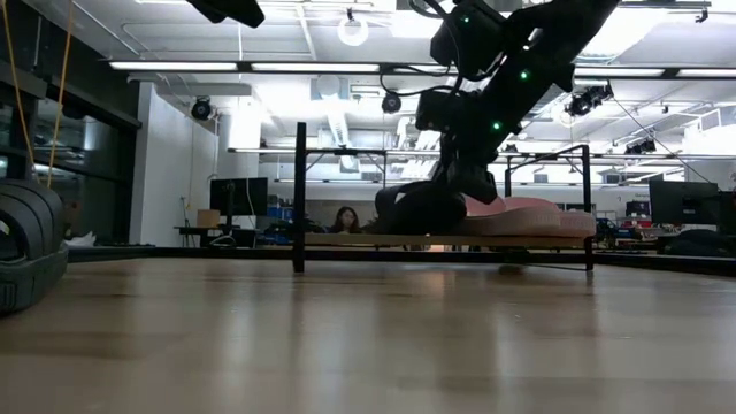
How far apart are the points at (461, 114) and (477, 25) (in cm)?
9.0
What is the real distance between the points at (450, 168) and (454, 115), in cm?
6.1
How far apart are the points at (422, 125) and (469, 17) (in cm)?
12.0
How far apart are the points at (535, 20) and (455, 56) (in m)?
0.083
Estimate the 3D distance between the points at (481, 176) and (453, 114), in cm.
7.7
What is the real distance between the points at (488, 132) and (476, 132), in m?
0.013
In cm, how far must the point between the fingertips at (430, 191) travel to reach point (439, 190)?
1.7
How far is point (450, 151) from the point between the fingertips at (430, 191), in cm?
6.5
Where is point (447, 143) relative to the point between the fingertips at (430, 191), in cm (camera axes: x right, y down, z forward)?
1.6, -6.0, -4.0
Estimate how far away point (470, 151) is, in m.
0.441
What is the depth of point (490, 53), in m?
0.398
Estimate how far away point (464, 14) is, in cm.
39.2
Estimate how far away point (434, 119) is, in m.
0.407
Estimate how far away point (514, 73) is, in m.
0.385
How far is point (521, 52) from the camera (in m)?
0.386
